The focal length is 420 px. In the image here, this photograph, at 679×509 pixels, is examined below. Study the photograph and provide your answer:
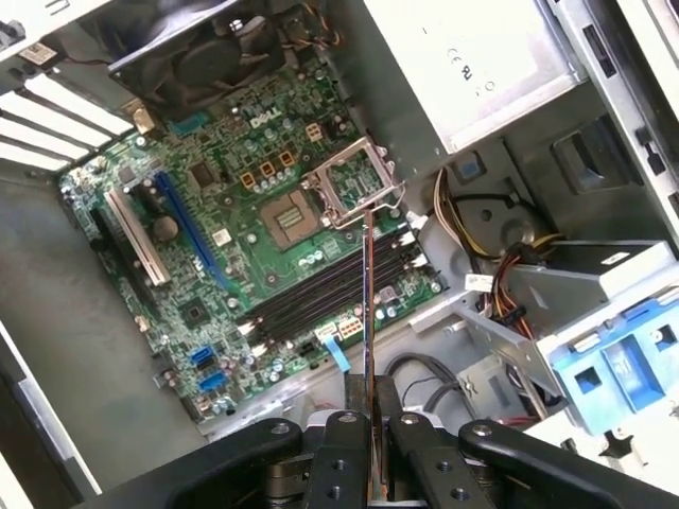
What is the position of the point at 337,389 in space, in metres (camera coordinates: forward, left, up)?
(0.374, 0.002, -0.117)

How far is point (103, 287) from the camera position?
344 millimetres

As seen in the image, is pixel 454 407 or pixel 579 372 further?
pixel 454 407

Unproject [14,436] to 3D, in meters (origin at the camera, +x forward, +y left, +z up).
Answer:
(0.201, 0.158, -0.086)

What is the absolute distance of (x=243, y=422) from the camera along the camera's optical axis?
366mm

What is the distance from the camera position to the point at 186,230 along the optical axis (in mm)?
346

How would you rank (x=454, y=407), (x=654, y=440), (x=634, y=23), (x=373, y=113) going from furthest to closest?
(x=454, y=407) > (x=373, y=113) > (x=654, y=440) > (x=634, y=23)

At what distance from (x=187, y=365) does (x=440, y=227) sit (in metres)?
0.248

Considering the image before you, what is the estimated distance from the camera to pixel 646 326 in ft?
0.671

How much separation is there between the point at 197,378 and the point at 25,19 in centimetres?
27.1

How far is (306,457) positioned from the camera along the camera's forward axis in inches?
4.05

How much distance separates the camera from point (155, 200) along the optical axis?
0.350m

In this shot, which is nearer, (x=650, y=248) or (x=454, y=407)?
(x=650, y=248)

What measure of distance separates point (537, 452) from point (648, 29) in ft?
0.681

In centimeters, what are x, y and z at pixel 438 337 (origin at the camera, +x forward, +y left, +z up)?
(37.4, -8.8, -7.0)

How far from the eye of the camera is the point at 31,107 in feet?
0.845

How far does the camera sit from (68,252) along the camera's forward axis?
326 millimetres

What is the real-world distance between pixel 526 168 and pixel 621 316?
0.178m

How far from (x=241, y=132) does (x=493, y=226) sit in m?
0.231

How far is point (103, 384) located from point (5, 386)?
0.293 feet

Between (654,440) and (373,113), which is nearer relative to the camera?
(654,440)

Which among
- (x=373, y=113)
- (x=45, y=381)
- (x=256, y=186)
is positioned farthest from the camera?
(x=256, y=186)

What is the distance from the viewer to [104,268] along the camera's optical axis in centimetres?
35.6
